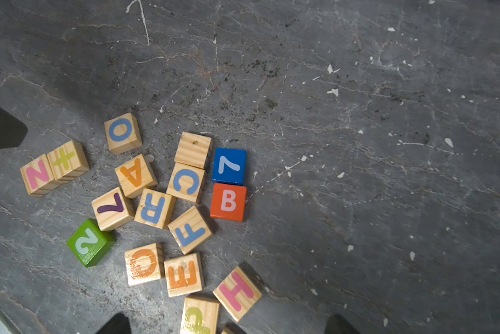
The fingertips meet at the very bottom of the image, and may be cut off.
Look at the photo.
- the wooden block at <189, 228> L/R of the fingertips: left
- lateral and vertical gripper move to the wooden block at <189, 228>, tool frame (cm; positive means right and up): -3.8, -4.0
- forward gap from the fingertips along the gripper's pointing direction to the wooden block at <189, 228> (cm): 11.4
